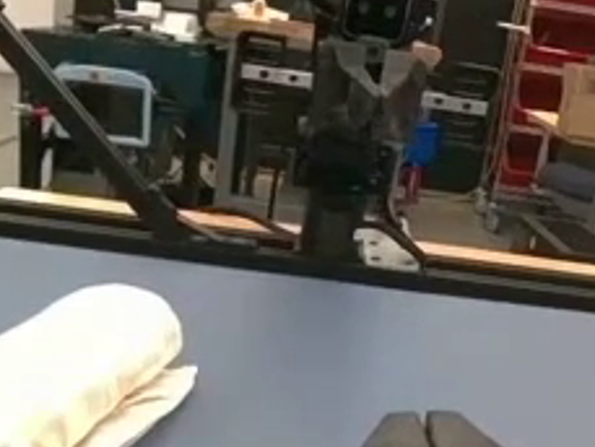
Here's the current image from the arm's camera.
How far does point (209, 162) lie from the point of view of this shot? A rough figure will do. 265 cm.
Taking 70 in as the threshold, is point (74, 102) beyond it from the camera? No.
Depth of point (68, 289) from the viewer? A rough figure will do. 63 cm.
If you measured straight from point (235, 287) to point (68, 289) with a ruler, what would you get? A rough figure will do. 12 cm.
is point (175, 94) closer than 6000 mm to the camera Yes.
